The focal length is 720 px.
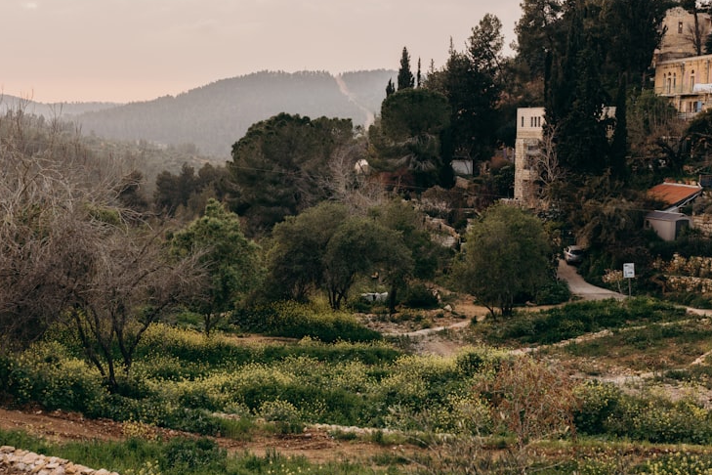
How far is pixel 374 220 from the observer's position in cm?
2869

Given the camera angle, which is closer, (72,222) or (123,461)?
(123,461)

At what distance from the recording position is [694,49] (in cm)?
5269

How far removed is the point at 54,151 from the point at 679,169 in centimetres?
3253

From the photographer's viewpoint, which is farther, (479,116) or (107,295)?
(479,116)

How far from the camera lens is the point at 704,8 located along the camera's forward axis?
173 ft

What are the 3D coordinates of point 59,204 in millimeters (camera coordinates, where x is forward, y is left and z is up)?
(17435, 7349, 809)

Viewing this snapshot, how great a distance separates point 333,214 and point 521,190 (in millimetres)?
20211

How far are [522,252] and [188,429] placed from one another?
57.7 ft

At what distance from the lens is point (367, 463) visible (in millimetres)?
10789

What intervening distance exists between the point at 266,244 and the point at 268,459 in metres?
22.7

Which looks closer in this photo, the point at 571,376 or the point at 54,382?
the point at 54,382

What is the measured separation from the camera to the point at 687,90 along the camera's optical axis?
47.0m

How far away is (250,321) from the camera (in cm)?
2600

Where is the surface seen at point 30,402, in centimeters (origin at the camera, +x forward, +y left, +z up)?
(1310, 605, -306)

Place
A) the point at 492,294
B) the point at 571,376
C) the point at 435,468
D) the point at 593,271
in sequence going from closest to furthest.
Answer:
the point at 435,468, the point at 571,376, the point at 492,294, the point at 593,271

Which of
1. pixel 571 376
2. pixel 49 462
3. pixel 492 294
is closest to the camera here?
pixel 49 462

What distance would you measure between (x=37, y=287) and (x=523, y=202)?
33492 mm

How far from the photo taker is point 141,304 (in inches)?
630

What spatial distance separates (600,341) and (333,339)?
337 inches

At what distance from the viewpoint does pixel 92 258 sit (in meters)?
14.2

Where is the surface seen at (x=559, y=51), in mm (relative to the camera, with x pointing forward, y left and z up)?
(39816, -11096, 10185)

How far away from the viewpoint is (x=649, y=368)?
20.5 m
